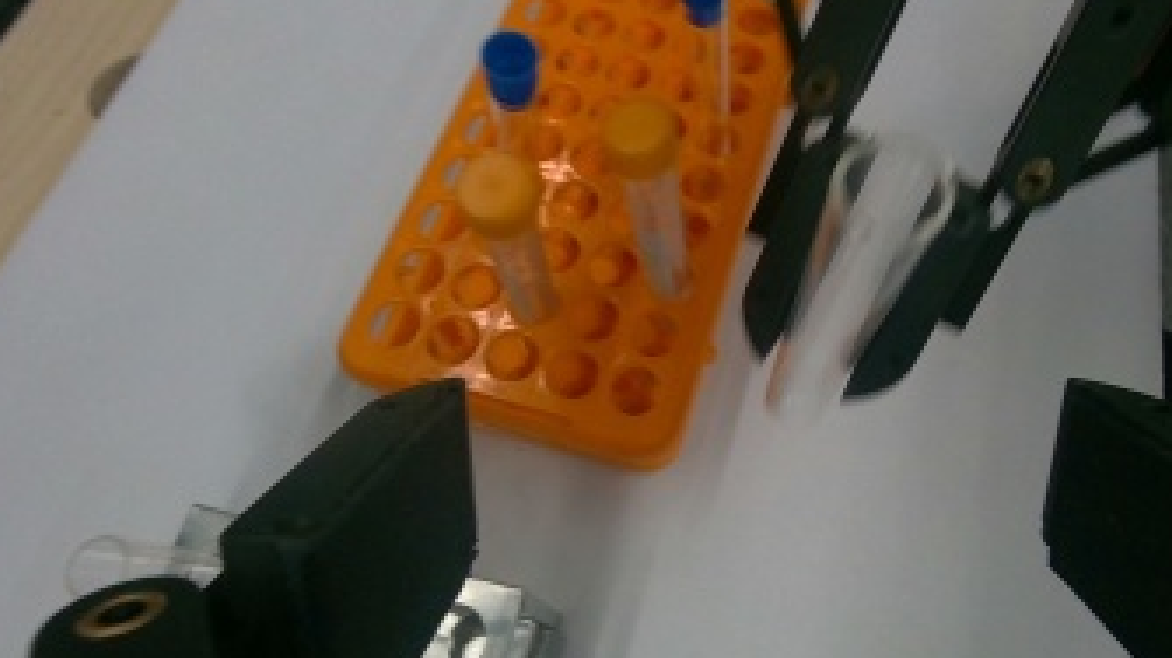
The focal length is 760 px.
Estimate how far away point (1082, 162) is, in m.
0.117
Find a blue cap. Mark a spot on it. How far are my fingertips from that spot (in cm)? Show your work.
Where the fingertips would meet: at (761, 414), depth ≈ 11.2 cm
Blue cap: at (509, 54), depth ≈ 21.2 cm
Forward = object depth - fingertip depth = 21.2 - 11.2 = 10.0 cm
Right of the fingertips ≈ -6.1 cm
Down from the fingertips ≈ -9.5 cm
Total distance = √(forward² + right² + down²) = √(10.0² + (-6.1)² + (-9.5)²) = 15.1 cm
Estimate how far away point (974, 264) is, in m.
0.126
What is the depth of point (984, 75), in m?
0.383
